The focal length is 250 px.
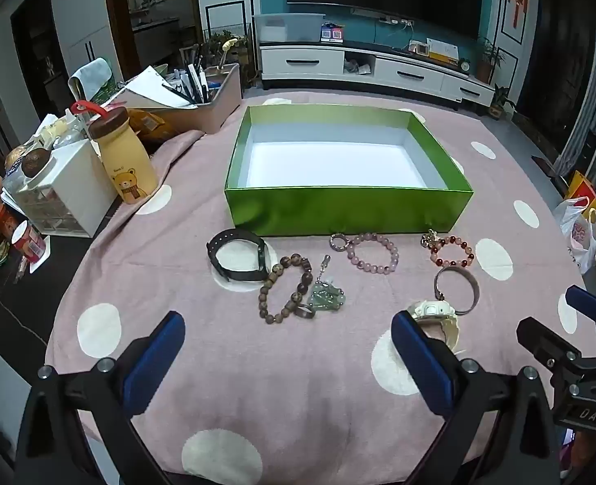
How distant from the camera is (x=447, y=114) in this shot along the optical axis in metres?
0.536

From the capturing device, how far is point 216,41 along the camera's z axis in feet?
4.445

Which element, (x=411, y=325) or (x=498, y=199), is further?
(x=498, y=199)

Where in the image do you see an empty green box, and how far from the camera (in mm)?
(349,214), 261 mm

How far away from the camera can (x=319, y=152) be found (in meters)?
0.385

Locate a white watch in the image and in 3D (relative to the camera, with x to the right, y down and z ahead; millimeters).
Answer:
(439,317), at (128, 67, 196)

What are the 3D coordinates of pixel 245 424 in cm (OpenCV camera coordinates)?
(-4.2, 15.4, 16.8)

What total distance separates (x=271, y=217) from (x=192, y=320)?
13.3 centimetres

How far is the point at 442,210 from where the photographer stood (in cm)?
25.7

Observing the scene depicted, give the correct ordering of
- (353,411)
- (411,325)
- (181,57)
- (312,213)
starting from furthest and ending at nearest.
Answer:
1. (181,57)
2. (312,213)
3. (353,411)
4. (411,325)

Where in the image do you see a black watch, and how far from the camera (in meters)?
(238,259), 0.268 meters

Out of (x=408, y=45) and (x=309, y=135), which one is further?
(x=408, y=45)

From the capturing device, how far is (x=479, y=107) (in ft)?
5.411

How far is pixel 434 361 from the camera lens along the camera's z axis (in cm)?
7.1

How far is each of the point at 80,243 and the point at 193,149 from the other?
0.254 metres

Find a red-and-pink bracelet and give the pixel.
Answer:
[451,251]

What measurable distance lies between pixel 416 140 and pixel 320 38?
1.641m

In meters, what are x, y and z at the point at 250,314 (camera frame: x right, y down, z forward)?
(-0.045, 0.069, 0.230)

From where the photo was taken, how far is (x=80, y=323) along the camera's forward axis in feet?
0.667

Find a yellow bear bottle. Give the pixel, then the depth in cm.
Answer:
(128, 165), 27.8 cm

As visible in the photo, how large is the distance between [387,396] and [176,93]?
51.5 centimetres

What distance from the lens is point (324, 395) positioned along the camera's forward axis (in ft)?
0.611

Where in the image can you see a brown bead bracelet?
(287,292)
